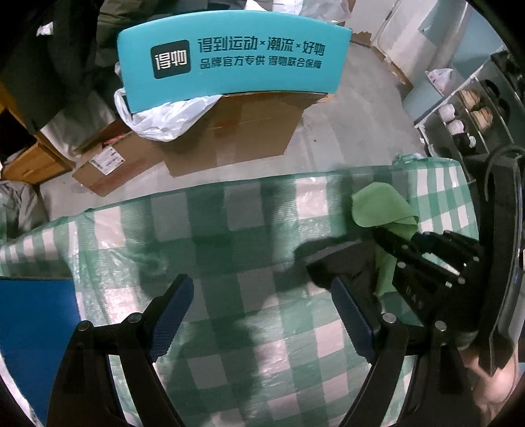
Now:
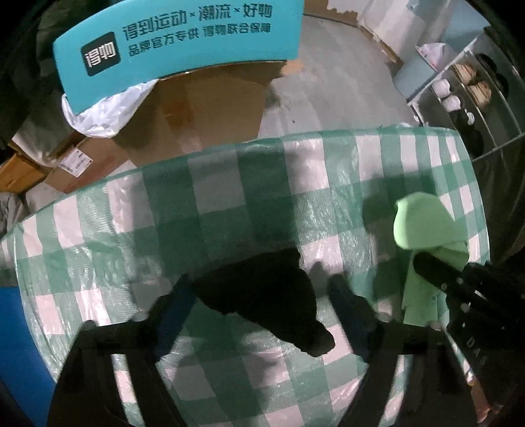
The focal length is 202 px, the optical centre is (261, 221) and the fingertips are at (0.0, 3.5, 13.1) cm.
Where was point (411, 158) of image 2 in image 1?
[423, 187]
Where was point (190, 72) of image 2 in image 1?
[250, 93]
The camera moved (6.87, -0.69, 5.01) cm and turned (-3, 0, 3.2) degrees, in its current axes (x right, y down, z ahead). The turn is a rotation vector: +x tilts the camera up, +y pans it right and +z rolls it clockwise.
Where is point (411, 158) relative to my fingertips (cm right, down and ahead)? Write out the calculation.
In image 1: (423, 187)
Lens distortion: too large to triangulate
Estimated depth ≈ 15.0 cm
Right of the camera ≈ 14.7 cm
Down from the camera ≈ -6.2 cm
Offset = (right, down, depth) − fingertips = (14.7, -6.2, 15.0) − (0.0, 3.5, 13.1) = (14.7, -9.7, 1.9) cm
If I closed now, would that point be between the fingertips? no
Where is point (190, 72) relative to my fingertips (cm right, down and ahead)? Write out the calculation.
In image 1: (250, 93)
Lens distortion: too large to triangulate
Estimated depth ≈ 20.6 cm
Right of the camera ≈ -9.7 cm
Down from the camera ≈ -20.3 cm
Offset = (right, down, depth) − fingertips = (-9.7, -20.3, 20.6) − (0.0, 3.5, 13.1) = (-9.7, -23.8, 7.5) cm
If I closed now, would that point be between the fingertips? no
